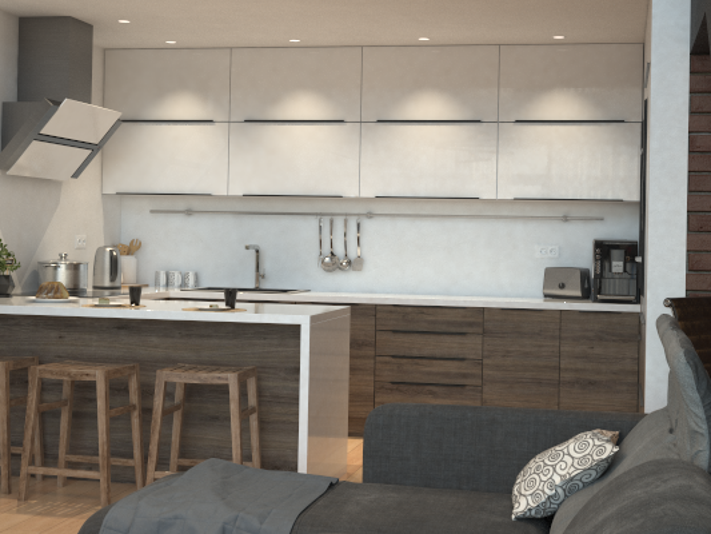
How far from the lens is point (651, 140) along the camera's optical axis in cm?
496

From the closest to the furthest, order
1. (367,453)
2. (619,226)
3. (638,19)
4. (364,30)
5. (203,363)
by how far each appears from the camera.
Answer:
(367,453) → (203,363) → (638,19) → (364,30) → (619,226)

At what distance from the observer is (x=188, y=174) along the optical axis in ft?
25.0

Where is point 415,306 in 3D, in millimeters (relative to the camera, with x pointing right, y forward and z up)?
(358, 7030, -233)

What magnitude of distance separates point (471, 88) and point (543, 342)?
63.5 inches

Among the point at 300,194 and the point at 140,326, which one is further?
the point at 300,194

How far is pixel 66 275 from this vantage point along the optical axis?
6784mm

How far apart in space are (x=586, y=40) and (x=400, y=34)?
1108 mm

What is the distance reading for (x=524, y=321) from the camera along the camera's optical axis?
690 cm

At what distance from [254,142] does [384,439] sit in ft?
12.9

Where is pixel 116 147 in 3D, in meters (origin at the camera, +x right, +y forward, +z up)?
(-1.55, 7.73, 0.78)

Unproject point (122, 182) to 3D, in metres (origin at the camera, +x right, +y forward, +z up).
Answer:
(-1.52, 7.73, 0.55)

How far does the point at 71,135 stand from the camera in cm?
673

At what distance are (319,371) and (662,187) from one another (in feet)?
5.79

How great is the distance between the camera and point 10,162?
20.9 feet

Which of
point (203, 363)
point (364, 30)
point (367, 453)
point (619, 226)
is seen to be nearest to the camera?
point (367, 453)

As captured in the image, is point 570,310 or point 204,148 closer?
point 570,310

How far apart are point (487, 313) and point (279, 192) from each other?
1.56 meters

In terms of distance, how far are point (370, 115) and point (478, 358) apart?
166cm

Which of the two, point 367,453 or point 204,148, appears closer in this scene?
point 367,453

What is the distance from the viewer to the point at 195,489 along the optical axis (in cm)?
351

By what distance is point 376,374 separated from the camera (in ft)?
23.3

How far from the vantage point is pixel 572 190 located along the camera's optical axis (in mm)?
7088
